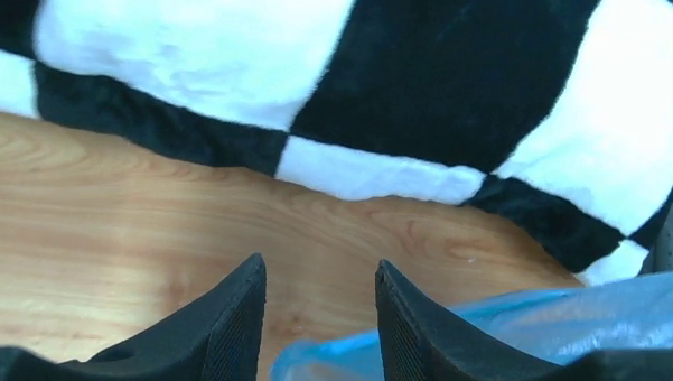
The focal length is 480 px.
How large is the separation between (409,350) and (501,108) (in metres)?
0.24

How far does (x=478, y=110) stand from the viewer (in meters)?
0.29

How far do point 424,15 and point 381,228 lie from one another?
0.21 metres

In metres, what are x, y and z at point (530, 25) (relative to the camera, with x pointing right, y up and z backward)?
(0.110, 0.094, -0.281)

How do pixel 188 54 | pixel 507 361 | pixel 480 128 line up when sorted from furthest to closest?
pixel 480 128
pixel 188 54
pixel 507 361

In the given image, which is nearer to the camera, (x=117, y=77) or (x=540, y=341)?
(x=540, y=341)

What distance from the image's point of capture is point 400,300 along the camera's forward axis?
0.353 feet

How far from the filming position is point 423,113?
0.29 m

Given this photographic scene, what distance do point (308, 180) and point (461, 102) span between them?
10.6 cm

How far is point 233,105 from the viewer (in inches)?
10.58

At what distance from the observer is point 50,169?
0.33m

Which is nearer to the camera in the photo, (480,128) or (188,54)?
(188,54)

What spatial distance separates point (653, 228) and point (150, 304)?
392 millimetres

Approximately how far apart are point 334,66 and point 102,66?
0.399ft

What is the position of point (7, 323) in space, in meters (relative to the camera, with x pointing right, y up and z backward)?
(-0.211, -0.085, -0.297)

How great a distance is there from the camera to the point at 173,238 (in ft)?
1.15

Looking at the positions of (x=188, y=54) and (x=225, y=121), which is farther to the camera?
(x=225, y=121)

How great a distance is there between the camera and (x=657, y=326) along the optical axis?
0.501ft

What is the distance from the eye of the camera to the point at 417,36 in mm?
260

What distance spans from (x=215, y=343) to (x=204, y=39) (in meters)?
0.19

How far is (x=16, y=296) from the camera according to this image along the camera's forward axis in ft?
0.99

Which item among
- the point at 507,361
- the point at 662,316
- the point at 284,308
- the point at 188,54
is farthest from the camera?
the point at 284,308

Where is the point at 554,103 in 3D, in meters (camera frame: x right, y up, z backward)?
(0.137, 0.054, -0.309)
